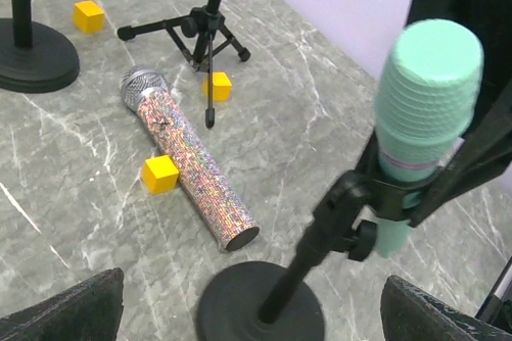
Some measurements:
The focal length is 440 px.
Operator: how far away is the yellow cube at (160, 173) from the camera in this shot
Give it in mm. No need to be exact.
Robot: 421 millimetres
Operator: Please estimate how far the mint green microphone at (431, 72) lies ahead of the gripper tips along its pointing axis. Give it in mm. No need to be exact.
Robot: 80 millimetres
Operator: The black stand at (26, 62), left or right of the fingertips, and how much, in mm? No need to be exact.
Robot: Left by 250 millimetres
Operator: How big is the sideways gap from the hand to the mint green microphone at (431, 72), and which way, in mm? No need to be exact.
Robot: Right by 70 millimetres
Operator: How much approach distance remains between the fingertips and the glittery copper microphone at (145, 96), in mm? No need to be exact.
Robot: 314 millimetres
Operator: Where is the glittery copper microphone at (145, 96) left-right relative to the gripper fingers, and how far, in mm? No need to be exact.
Robot: Left by 126 millimetres
